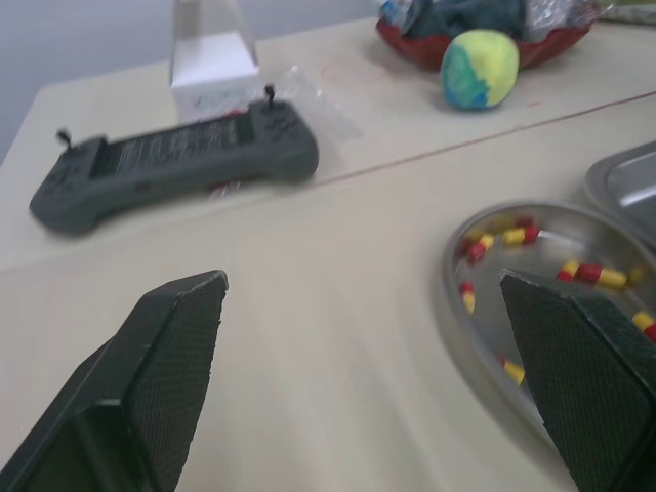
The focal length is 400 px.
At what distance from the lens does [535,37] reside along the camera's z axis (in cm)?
40.2

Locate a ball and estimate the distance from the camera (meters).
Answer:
(479,69), 0.348 meters

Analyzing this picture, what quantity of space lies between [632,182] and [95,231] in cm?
39.1

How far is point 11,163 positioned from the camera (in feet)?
1.371

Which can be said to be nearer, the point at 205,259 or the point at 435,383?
the point at 435,383

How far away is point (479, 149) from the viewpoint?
0.334 metres

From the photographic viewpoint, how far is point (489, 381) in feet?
0.612

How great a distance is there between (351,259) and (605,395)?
7.61 inches

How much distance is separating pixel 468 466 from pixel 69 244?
12.00 inches

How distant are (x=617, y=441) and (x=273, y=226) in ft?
0.819

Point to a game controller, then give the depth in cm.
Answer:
(174, 165), 30.1 cm

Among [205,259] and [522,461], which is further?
[205,259]

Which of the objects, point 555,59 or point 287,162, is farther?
point 555,59

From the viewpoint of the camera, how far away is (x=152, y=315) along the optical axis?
0.230ft

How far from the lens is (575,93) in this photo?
15.24 inches

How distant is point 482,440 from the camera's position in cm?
16.7

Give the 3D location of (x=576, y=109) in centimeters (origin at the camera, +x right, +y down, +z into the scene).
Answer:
(22.6, -12.9, 36.5)

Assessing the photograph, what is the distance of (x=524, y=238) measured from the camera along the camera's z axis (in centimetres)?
25.1

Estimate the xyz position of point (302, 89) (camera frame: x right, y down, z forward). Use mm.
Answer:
(-26, -151, 379)
